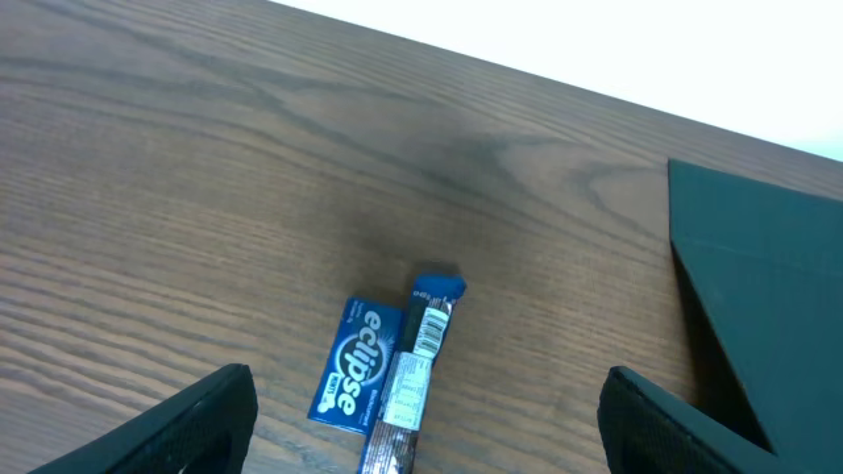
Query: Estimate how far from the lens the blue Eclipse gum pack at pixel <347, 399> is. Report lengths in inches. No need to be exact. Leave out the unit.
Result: 10
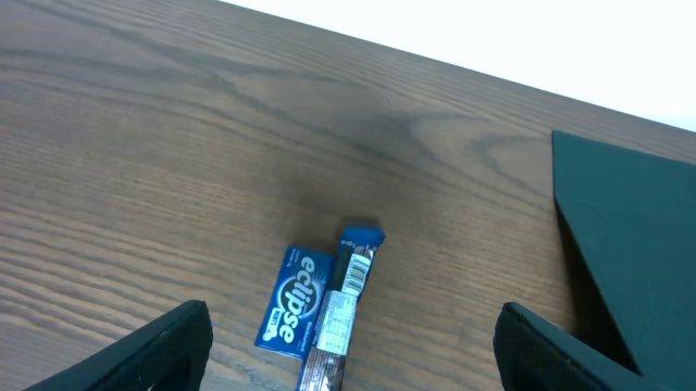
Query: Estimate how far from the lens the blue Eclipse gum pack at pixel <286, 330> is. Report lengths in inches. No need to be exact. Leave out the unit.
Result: 10
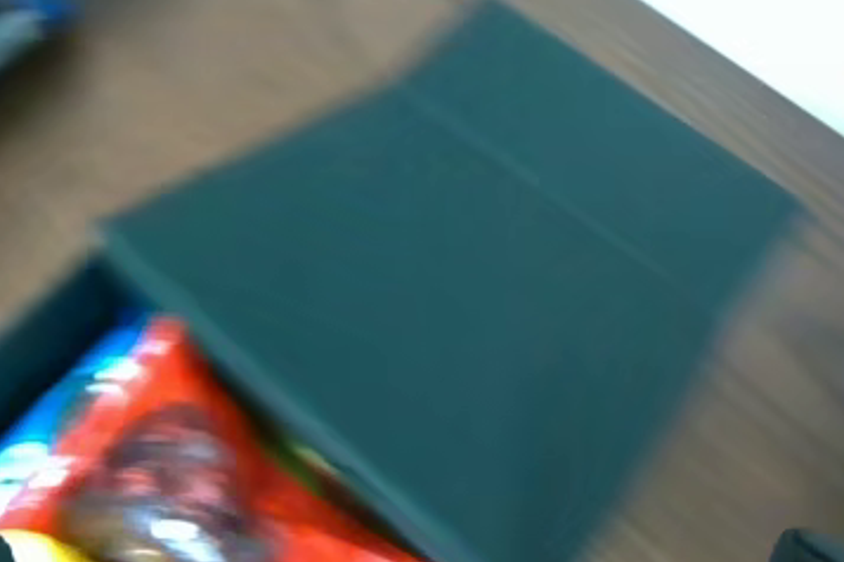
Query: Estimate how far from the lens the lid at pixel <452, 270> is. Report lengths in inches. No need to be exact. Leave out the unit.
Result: 13
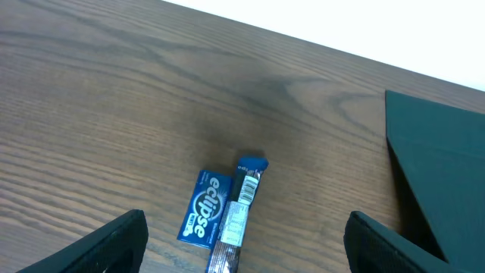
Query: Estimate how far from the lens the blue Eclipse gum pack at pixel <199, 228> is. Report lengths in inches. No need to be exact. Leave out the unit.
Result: 10
